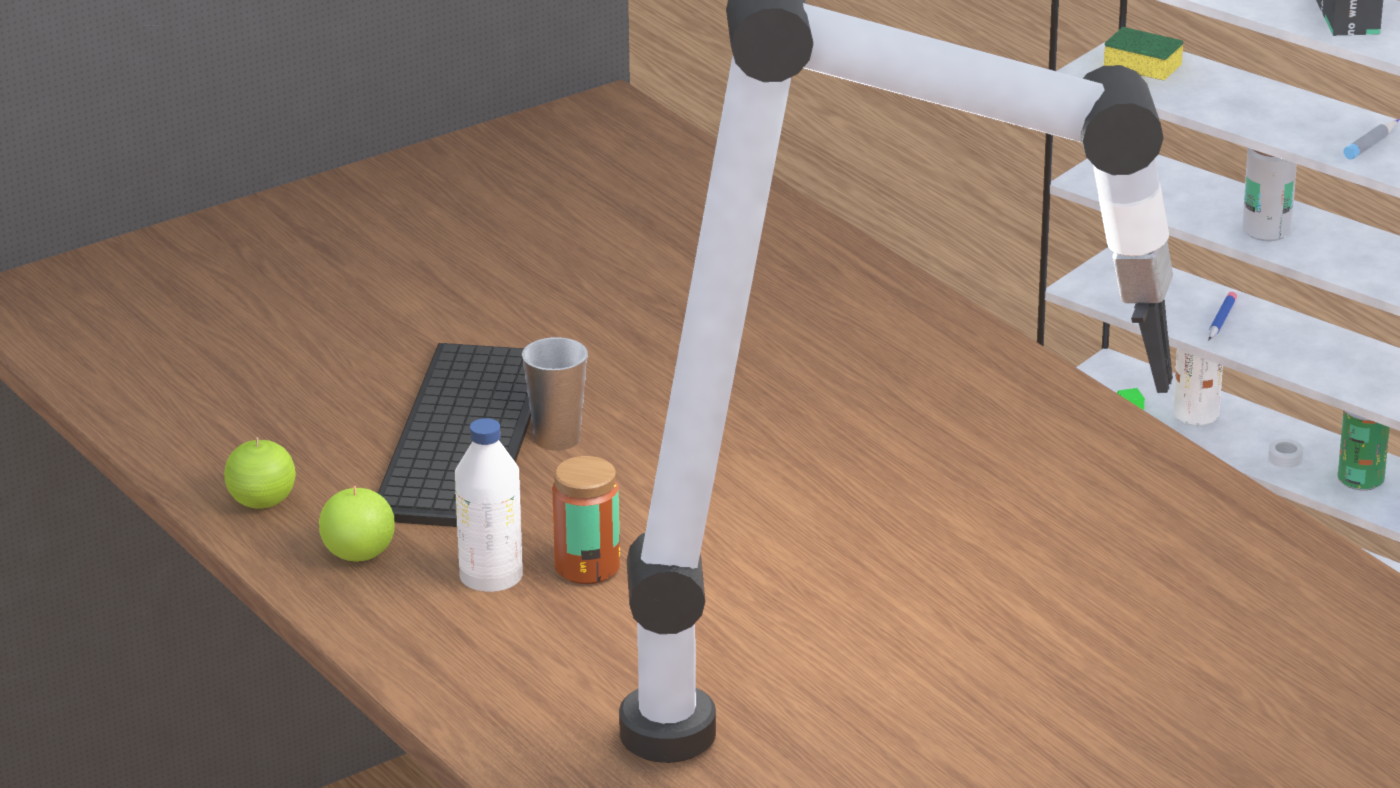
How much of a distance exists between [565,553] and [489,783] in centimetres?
34.9

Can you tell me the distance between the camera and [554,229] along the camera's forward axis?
15.062 ft

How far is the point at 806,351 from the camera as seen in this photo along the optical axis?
4.336 metres

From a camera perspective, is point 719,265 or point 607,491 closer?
point 719,265

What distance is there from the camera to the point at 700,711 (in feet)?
12.060

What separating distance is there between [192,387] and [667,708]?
877 mm

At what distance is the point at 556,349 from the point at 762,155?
0.838 metres

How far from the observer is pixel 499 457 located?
3.862 metres

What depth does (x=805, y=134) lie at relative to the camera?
6.811 metres

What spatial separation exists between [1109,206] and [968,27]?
382.1cm

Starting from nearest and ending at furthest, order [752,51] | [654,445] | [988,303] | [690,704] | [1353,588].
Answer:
[752,51] < [690,704] < [1353,588] < [654,445] < [988,303]

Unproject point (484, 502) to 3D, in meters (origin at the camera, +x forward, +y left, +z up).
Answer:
(3.866, 0.216, -0.109)

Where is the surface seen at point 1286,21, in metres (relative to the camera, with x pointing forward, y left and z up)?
(5.133, -0.782, 0.496)

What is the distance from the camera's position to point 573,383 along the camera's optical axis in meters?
4.112

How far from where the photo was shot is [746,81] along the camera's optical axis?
3324 millimetres

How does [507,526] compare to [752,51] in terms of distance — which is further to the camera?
[507,526]

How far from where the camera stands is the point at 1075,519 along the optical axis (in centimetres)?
403.0
